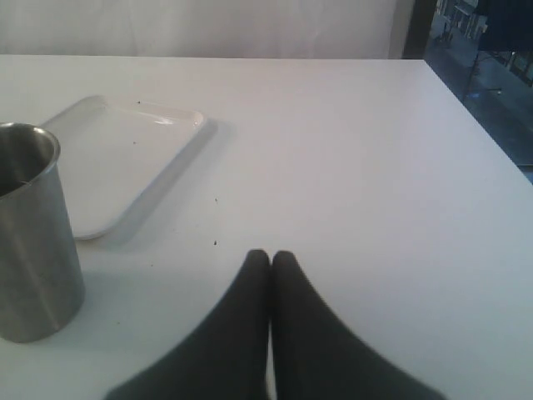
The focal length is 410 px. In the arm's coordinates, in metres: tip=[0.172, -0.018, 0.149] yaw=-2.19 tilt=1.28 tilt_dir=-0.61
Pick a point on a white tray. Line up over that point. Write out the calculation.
White tray: pixel (119, 143)
Spot straight below the gripper: below the image
Gap right in the image: about -0.173 m
Gap up in the image: about 0.341 m
Image right, in the arm's axes = (cos(yaw), sin(yaw)) = (cos(-2.19), sin(-2.19)) = (-0.580, -0.814)
Image up, in the arm's axes = (-sin(yaw), cos(yaw)) = (0.814, -0.580)
Move = gap right * image right + gap up * image up = -0.173 * (-0.580, -0.814) + 0.341 * (0.814, -0.580) = (0.378, -0.057) m
Goal = tip + move = (0.172, -0.018) + (0.378, -0.057) = (0.550, -0.075) m
Length of the move = sqrt(0.378^2 + (-0.057)^2) = 0.382 m
Lined up before the move (within 0.02 m)? 0.382 >= 0.02, so no
